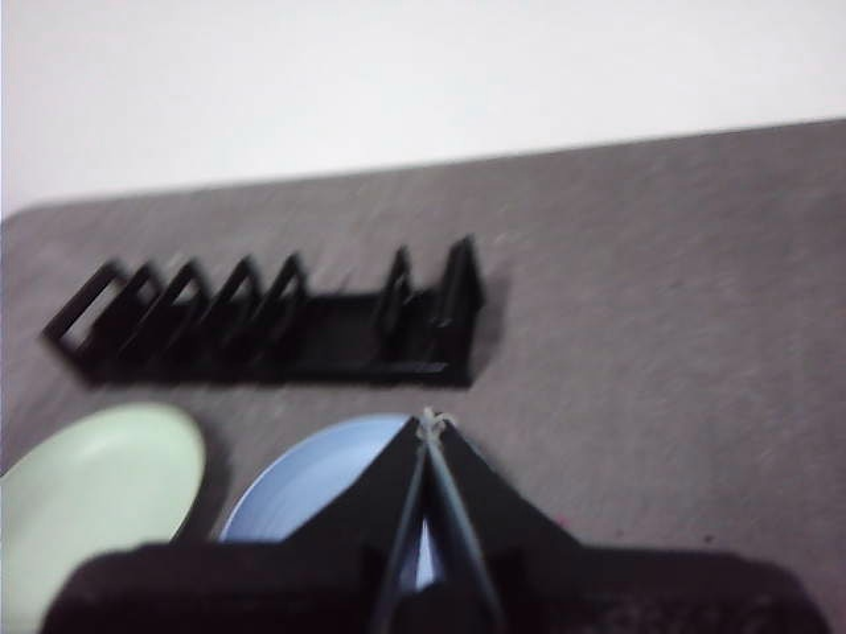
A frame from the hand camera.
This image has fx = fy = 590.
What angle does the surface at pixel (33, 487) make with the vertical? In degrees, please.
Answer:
58
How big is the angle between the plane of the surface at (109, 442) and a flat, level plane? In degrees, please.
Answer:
40
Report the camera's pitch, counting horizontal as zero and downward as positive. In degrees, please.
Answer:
41
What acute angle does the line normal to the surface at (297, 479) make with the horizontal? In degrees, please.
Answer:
38
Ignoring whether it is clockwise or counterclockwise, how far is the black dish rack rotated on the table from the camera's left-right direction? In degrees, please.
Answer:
12
